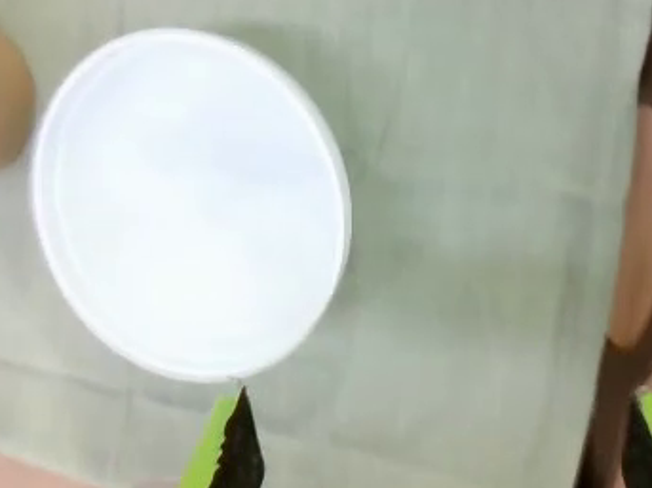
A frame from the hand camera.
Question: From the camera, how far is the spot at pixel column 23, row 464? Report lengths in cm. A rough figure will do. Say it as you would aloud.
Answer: thirty-seven centimetres

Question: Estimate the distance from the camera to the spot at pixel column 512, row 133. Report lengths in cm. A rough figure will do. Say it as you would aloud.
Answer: twenty-two centimetres

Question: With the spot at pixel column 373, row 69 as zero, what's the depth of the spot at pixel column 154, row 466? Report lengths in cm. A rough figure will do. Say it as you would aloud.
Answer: eight centimetres

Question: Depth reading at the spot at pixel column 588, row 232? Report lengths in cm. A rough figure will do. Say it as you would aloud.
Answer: twenty-three centimetres

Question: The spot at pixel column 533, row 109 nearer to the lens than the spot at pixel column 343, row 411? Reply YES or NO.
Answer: YES

